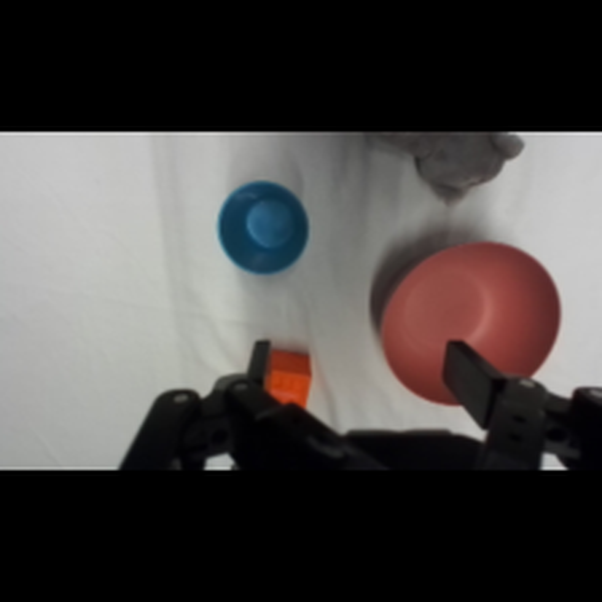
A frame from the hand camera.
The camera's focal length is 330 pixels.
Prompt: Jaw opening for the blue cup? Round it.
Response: 9 centimeters

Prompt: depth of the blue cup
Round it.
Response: 35 centimeters

